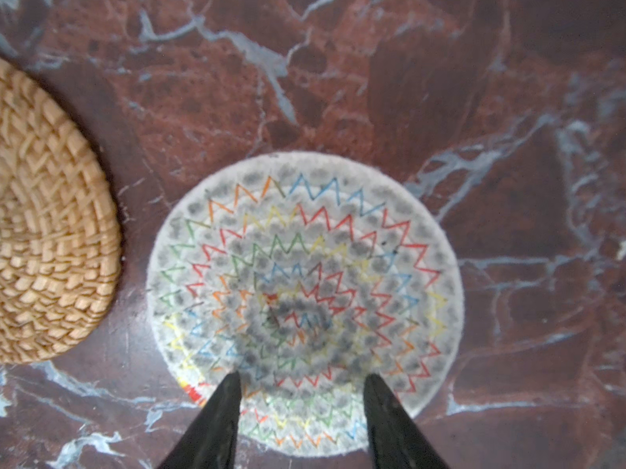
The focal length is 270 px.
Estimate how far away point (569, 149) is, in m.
0.078
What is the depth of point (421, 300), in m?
0.086
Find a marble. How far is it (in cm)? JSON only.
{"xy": [515, 102], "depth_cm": 7.6}
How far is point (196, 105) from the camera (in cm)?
8.2
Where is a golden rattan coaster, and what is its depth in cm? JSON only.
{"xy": [24, 234], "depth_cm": 9.1}
